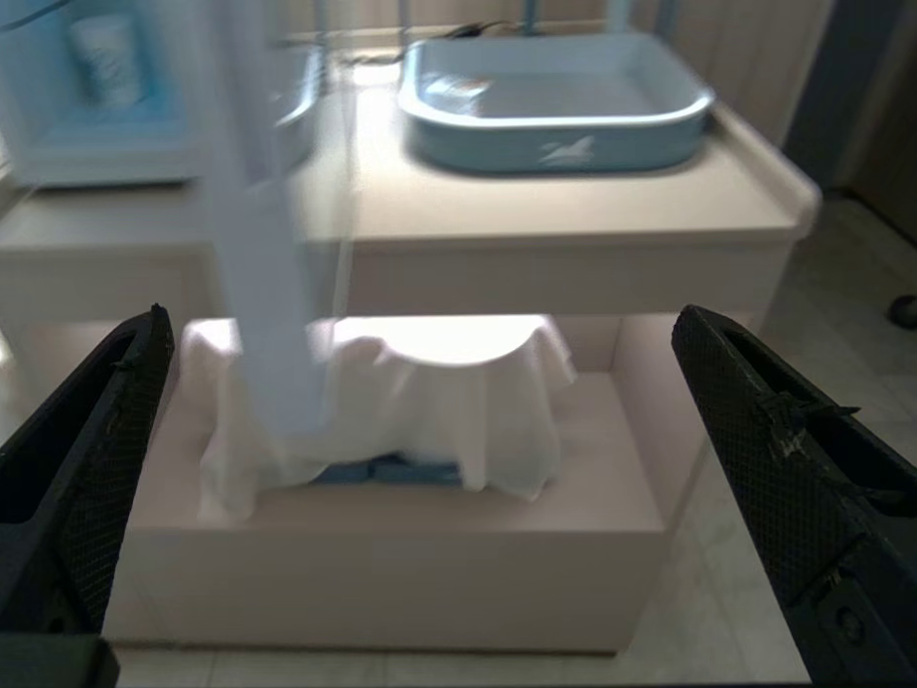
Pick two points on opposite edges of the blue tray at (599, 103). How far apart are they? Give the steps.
True size: about 33.5 cm
Endpoints: (403, 110), (713, 99)
Size in the image = sqrt((713 - 403)^2 + (110 - 99)^2) = 310 px
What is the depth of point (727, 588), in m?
1.23
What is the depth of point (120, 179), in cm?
71.3
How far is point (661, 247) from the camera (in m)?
0.61
